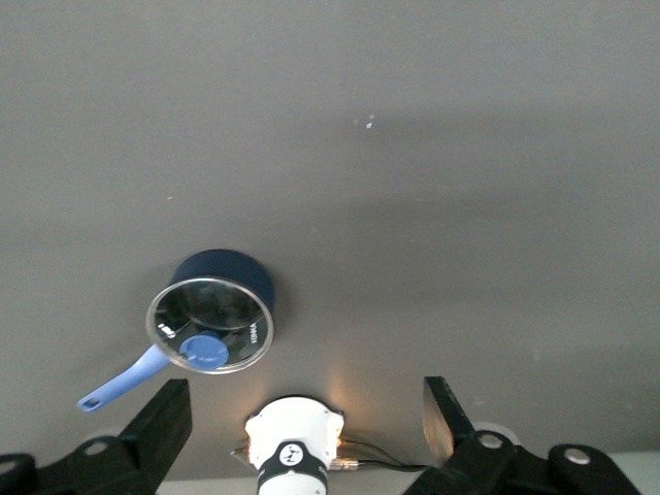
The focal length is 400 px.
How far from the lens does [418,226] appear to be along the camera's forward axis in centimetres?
58.7

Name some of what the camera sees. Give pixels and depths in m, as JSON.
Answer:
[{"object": "dark bench", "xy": [413, 155], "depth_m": 0.533}, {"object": "dark saucepan", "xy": [213, 315], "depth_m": 0.558}]

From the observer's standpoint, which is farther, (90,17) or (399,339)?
(399,339)

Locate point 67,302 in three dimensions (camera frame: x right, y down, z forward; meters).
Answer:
(-0.415, 0.079, 0.620)

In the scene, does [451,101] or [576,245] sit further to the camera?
[576,245]

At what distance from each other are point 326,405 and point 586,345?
49.7 centimetres

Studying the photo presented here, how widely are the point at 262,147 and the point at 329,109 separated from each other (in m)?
0.10

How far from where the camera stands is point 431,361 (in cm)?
72.7

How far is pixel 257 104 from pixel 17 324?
53.0cm

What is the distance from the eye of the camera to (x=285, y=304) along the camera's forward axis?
2.119ft

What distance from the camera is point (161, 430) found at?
0.12 m

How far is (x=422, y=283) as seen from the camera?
0.64 meters

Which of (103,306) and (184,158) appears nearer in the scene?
(184,158)

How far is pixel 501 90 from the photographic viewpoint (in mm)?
497

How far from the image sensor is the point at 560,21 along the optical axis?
1.515 ft

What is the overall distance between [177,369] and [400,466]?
1.743 ft

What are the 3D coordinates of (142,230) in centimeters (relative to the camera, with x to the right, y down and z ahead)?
(-27.1, -3.0, 56.6)

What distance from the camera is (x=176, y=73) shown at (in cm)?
46.8
